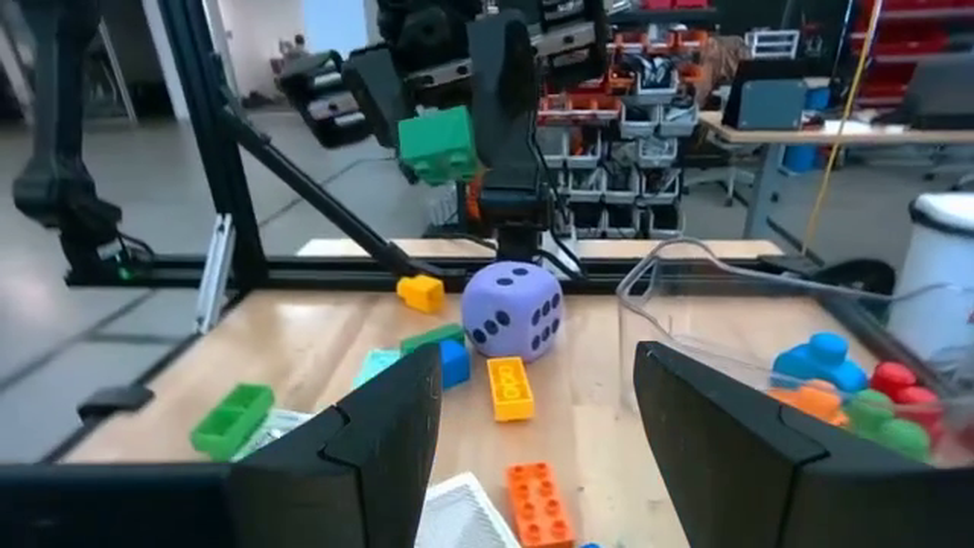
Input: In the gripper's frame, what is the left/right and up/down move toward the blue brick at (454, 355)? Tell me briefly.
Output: Go 1.7 in left and 6.9 in down.
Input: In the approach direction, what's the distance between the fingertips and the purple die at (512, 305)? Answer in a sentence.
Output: The forward distance from the fingertips along the gripper's axis to the purple die at (512, 305) is 13.0 in.
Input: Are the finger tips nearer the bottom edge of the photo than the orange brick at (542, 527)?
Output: No.
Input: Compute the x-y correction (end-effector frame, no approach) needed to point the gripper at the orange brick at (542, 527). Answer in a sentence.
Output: Lining the jaws up with the orange brick at (542, 527) requires a translation of 0.9 in right and 7.9 in down.
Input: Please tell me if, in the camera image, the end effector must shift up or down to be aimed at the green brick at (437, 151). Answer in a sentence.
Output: To point straight at the green brick at (437, 151), the robot's hand shifts in its camera picture up.
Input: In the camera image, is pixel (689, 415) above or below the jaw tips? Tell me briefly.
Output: Pixel (689, 415) appears below the jaw tips in the camera image.
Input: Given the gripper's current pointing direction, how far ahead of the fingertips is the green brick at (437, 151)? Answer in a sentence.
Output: The axial distance from the jaws to the green brick at (437, 151) is 5.3 in.
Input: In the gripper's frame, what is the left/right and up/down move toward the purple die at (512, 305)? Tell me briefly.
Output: Move 0.4 in right and 5.3 in down.
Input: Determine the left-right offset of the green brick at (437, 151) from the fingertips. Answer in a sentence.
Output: Measured left/right from the fingertips, the green brick at (437, 151) sits 1.4 in left.
